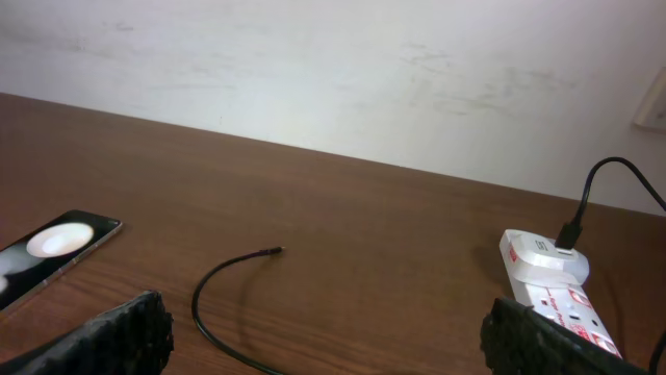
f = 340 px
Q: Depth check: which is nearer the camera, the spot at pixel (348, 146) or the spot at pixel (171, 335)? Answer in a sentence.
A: For the spot at pixel (348, 146) versus the spot at pixel (171, 335), closer to the camera is the spot at pixel (171, 335).
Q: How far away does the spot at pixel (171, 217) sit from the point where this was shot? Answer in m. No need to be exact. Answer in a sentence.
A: Looking through the camera, the spot at pixel (171, 217) is about 0.42 meters away.
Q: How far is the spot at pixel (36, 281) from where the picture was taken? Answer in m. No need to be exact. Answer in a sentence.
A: The camera sees the spot at pixel (36, 281) at a depth of 0.30 meters.
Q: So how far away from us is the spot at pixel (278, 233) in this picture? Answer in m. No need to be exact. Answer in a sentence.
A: The range from the camera to the spot at pixel (278, 233) is 0.41 meters.
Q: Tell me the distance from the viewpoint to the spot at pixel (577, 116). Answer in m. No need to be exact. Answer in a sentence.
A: The distance from the camera to the spot at pixel (577, 116) is 0.53 meters.
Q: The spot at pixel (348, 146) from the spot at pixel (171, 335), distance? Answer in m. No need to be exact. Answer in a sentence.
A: A straight line from the spot at pixel (348, 146) to the spot at pixel (171, 335) would be 0.55 meters long.
